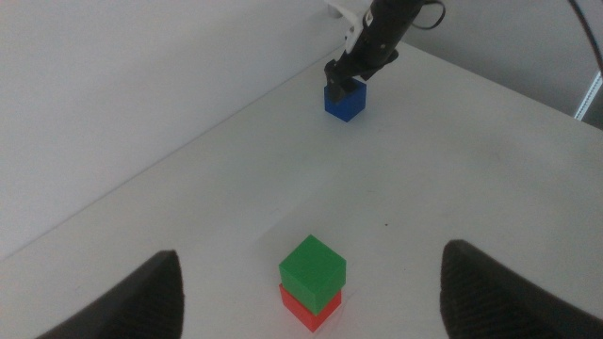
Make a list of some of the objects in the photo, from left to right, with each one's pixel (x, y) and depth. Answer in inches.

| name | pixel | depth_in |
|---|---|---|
| red cube | [312, 321] | 18.5 |
| green cube | [313, 273] | 16.5 |

